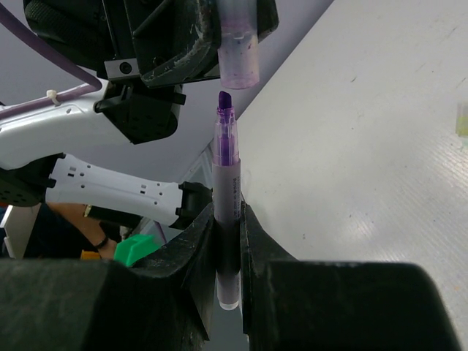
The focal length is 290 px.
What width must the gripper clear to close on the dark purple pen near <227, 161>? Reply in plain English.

I'd put it at 1.1 cm.

